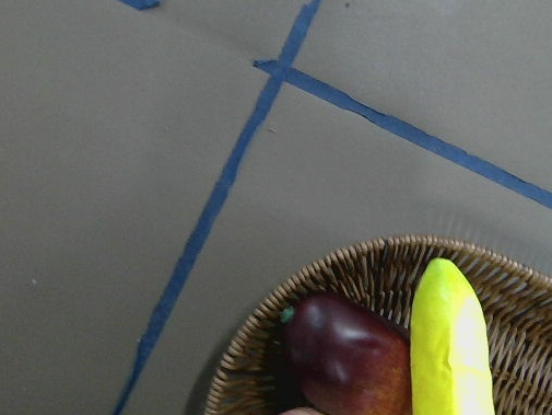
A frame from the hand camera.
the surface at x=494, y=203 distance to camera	32.5 cm
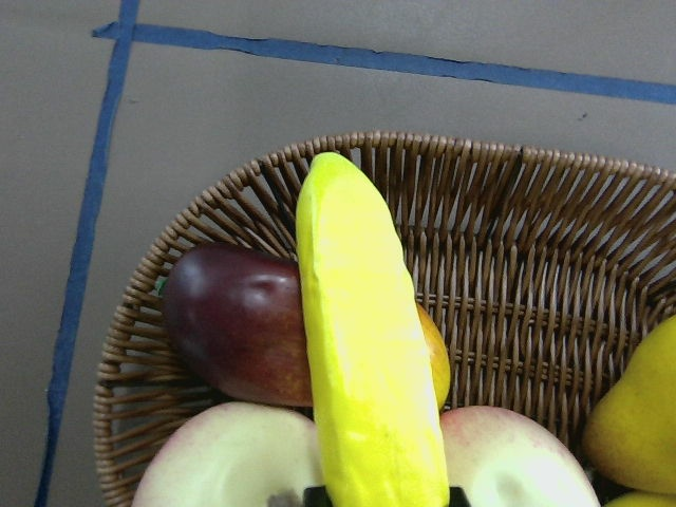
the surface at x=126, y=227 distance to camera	25.0 cm
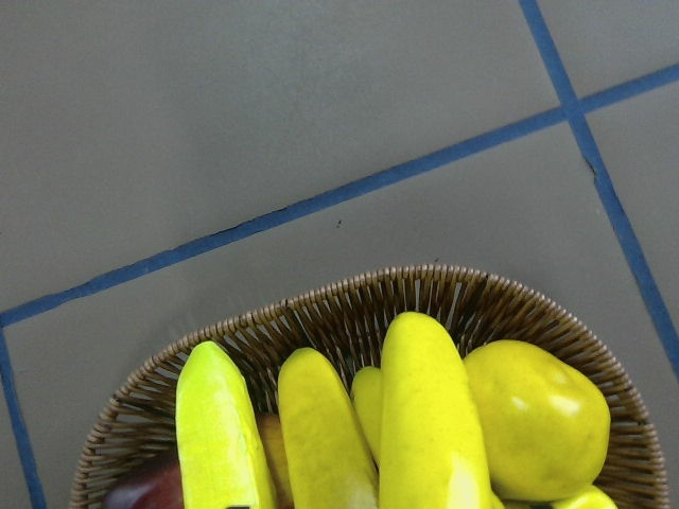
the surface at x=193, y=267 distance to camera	30.7 cm
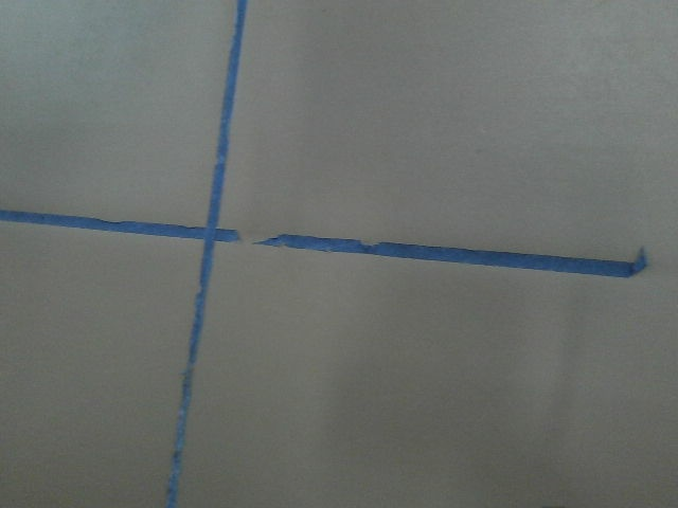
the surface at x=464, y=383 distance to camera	33.0 cm
